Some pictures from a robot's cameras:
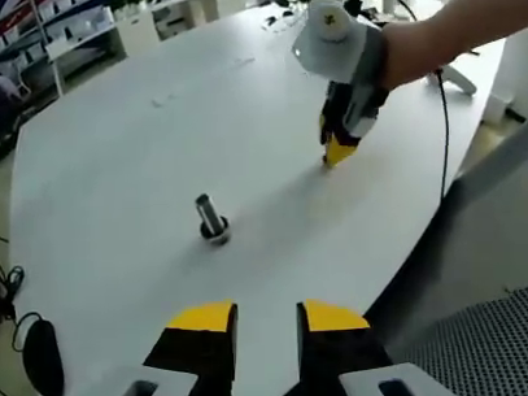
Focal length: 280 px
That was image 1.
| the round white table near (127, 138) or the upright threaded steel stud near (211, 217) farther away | The round white table. |
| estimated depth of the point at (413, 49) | 20.6 cm. |
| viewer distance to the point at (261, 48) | 73.2 cm. |
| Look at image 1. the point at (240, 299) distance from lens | 28.1 cm. |
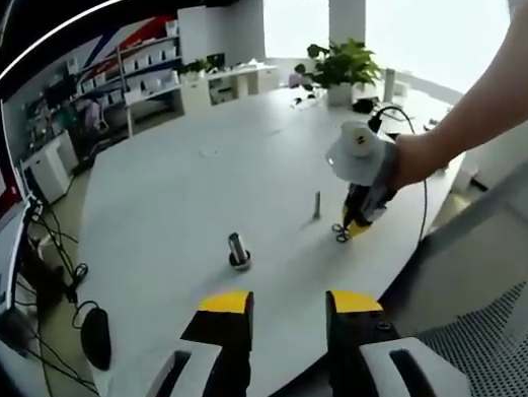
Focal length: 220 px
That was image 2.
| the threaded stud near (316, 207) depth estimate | 37.7 cm. |
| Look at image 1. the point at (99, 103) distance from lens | 67.5 cm. |
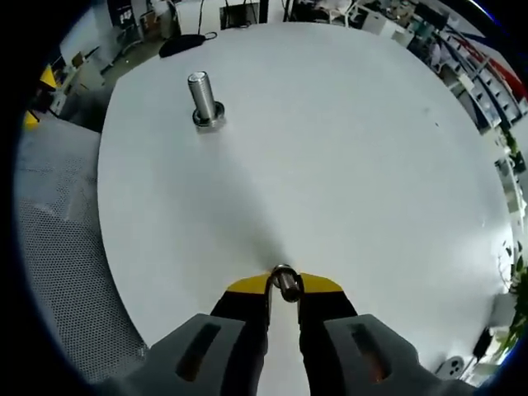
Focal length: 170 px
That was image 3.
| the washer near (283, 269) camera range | 12.5 cm. |
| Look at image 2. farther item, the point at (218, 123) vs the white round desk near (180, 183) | The point at (218, 123). |
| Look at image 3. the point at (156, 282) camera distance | 12.3 cm. |
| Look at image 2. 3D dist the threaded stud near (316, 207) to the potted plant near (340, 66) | 77.8 cm. |
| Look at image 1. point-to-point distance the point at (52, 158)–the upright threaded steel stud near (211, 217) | 53.2 cm. |
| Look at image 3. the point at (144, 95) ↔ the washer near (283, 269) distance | 32.7 cm. |
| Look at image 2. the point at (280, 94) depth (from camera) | 122.3 cm. |
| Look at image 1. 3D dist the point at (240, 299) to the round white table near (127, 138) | 41.8 cm. |
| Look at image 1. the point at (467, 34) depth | 16.8 cm. |
